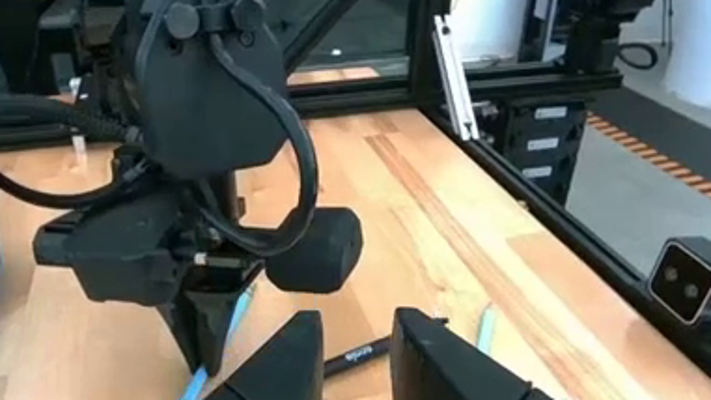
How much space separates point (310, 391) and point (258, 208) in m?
0.482

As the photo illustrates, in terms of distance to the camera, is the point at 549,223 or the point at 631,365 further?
the point at 549,223

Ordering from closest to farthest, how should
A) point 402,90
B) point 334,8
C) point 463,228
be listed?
point 463,228 → point 334,8 → point 402,90

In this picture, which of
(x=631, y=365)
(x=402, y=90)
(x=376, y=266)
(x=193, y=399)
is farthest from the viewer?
(x=402, y=90)

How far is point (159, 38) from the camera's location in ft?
0.730

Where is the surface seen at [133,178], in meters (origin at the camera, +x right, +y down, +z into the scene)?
(-0.113, -0.011, 0.299)

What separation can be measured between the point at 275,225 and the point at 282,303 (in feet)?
0.358

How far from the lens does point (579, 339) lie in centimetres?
40.9

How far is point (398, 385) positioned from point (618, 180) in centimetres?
255.5

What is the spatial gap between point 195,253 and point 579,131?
686mm

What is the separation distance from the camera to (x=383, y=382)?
36.7 centimetres

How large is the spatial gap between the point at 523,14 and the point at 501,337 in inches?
140.39

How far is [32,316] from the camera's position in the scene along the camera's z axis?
405 mm

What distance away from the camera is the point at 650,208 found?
88.91 inches

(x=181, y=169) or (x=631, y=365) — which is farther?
(x=631, y=365)

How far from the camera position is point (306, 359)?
0.081 m

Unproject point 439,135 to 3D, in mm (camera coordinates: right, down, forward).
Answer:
(94, -73, 707)

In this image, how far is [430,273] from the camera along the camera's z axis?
468 mm

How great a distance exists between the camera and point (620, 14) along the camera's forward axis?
0.802 metres

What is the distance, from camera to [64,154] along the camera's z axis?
64.3cm

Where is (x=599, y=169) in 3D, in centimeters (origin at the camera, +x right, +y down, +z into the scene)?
(98.2, -12.1, 254.5)

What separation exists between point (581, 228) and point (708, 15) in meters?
3.068

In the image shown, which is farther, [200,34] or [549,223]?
[549,223]
